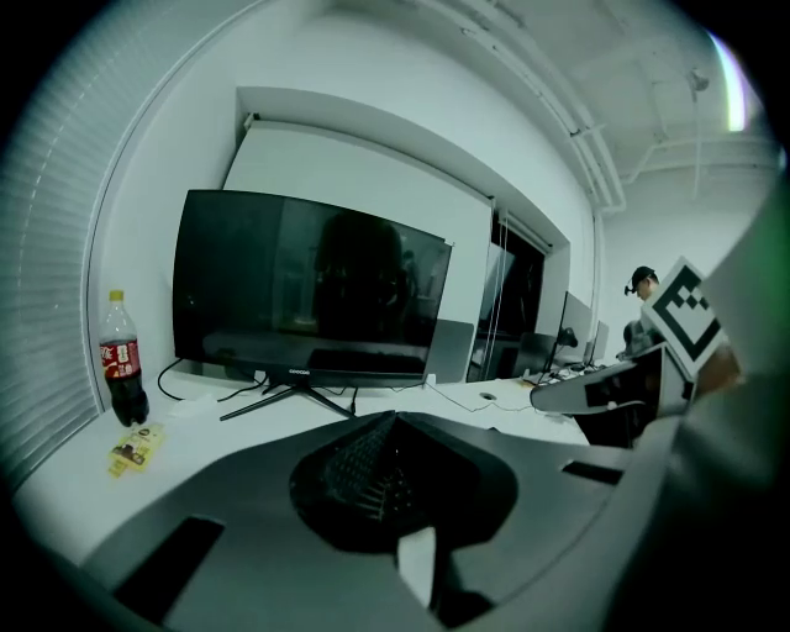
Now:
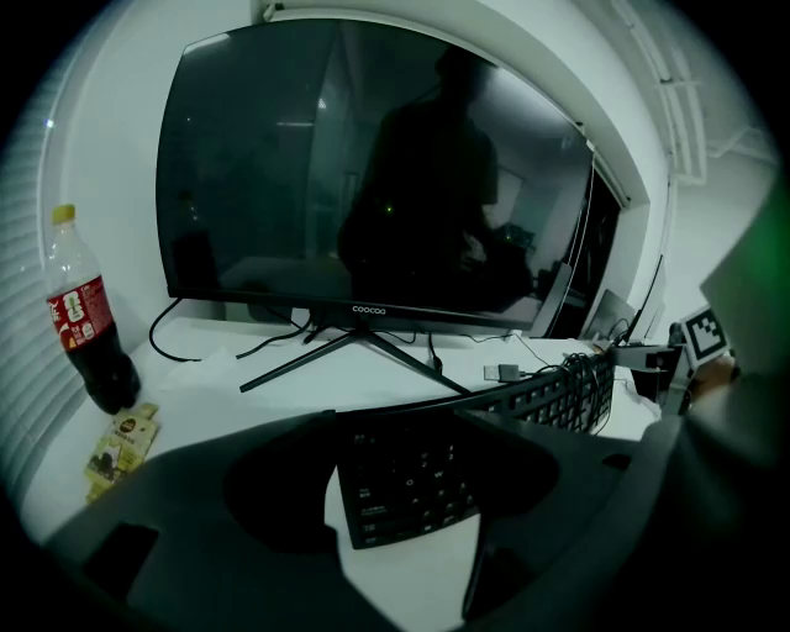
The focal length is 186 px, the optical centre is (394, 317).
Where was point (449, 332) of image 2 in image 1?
[374, 385]
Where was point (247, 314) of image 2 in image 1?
[223, 373]
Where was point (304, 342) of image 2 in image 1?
[262, 393]
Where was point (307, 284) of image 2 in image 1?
[264, 356]
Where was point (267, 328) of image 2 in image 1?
[236, 383]
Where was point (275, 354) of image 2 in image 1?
[243, 400]
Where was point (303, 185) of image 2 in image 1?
[261, 305]
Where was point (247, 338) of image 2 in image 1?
[223, 389]
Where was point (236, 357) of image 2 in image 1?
[217, 400]
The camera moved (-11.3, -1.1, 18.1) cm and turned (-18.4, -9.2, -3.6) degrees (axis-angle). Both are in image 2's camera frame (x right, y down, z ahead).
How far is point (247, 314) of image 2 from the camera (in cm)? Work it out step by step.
Match in image 1: (223, 373)
Lens distortion: too large to triangulate
Depth by eye ≈ 31.7 cm
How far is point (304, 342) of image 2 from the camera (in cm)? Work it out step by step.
Match in image 1: (262, 393)
Lens distortion: too large to triangulate
Depth by eye ≈ 31.2 cm
